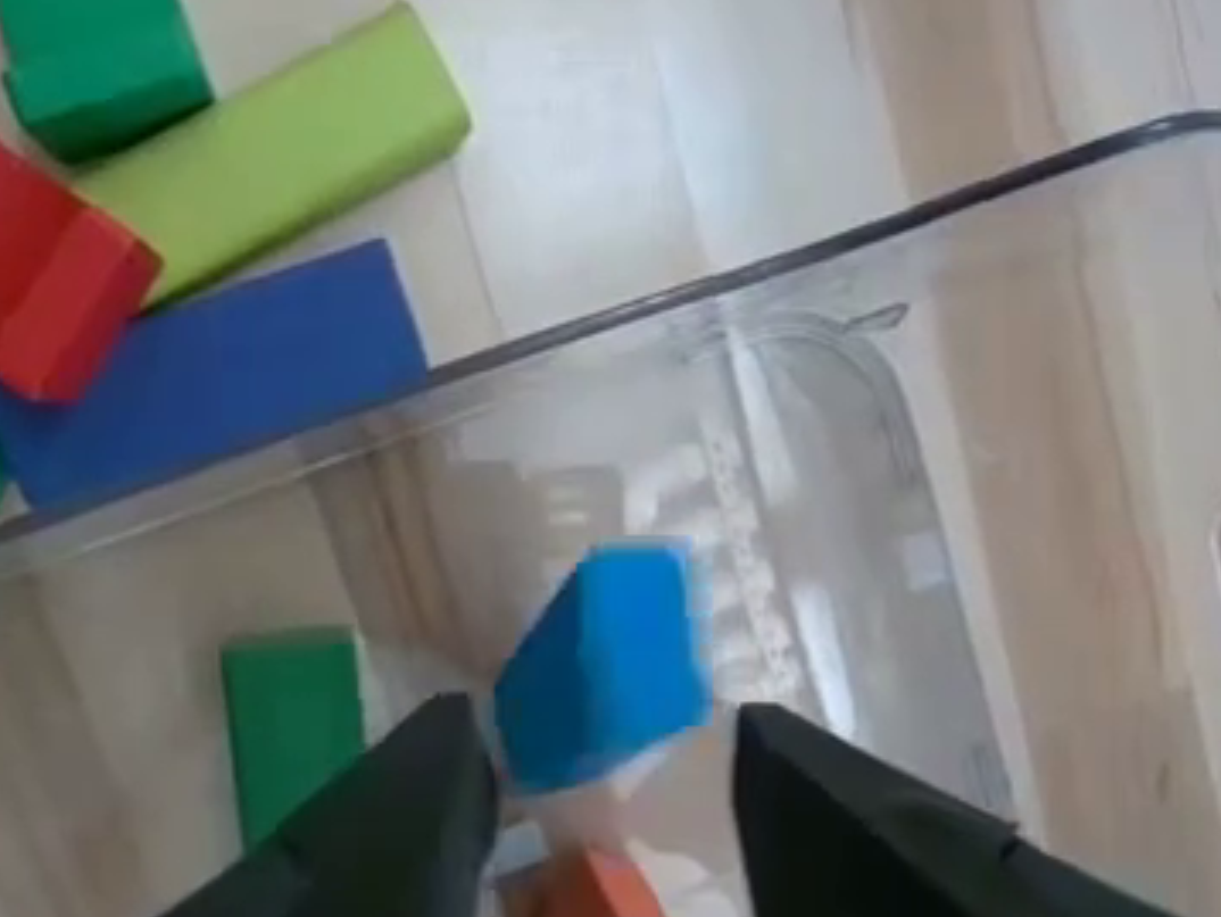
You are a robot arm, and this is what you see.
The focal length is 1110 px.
Give me the longest visible dimension of the blue block seen at (x=277, y=356).
My estimate is 7.5 centimeters.
would the blue block seen at (x=277, y=356) be more than 5 centimeters across
no
Depth reading at the blue block seen at (x=277, y=356)?
Roughly 19.5 centimeters.
Quick one: depth of the green block seen at (x=352, y=117)?
The depth is 19.1 centimeters.
